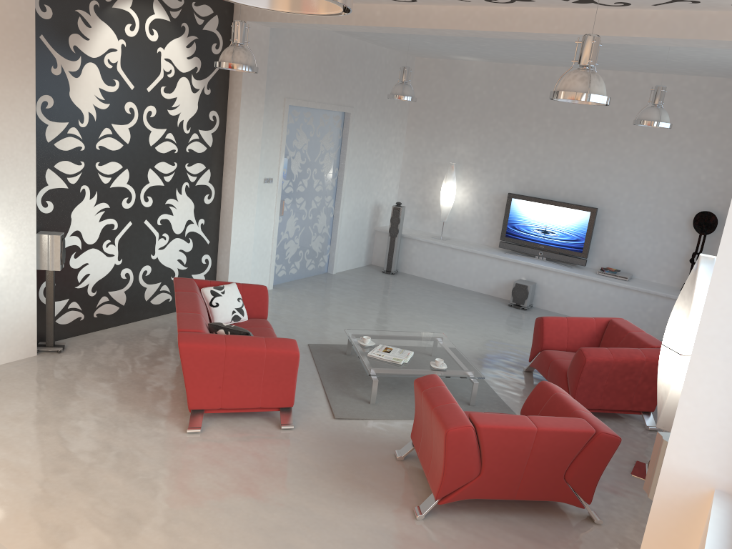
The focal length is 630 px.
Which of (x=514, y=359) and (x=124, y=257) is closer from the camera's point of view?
(x=124, y=257)

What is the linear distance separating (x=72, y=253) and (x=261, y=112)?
8.96 ft

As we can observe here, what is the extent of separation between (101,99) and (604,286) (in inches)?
268

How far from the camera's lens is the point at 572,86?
3.96m

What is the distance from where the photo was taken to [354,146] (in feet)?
31.7

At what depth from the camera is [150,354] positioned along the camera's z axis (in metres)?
6.08

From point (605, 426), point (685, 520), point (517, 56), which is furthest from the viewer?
point (517, 56)

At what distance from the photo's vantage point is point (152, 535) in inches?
142

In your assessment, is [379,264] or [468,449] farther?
[379,264]

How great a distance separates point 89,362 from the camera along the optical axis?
576cm

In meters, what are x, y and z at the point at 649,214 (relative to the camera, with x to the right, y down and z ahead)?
(4.04, -0.86, 9.03)

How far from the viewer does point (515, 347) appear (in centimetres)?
758

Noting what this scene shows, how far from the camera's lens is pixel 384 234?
1072 centimetres

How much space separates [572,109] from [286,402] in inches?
262

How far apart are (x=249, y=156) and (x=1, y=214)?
9.64 ft

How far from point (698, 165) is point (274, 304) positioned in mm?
6002

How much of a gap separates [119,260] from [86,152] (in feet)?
3.82

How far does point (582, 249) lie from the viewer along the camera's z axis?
9352 millimetres

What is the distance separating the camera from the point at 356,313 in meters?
8.13

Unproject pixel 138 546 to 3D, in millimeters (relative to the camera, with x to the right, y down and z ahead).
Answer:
(-1263, 1509, 3518)

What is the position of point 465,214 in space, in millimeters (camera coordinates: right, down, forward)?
(1656, -1003, 10526)

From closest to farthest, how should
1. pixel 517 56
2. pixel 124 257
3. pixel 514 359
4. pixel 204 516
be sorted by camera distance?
pixel 204 516, pixel 124 257, pixel 514 359, pixel 517 56

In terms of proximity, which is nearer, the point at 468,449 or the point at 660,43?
the point at 468,449
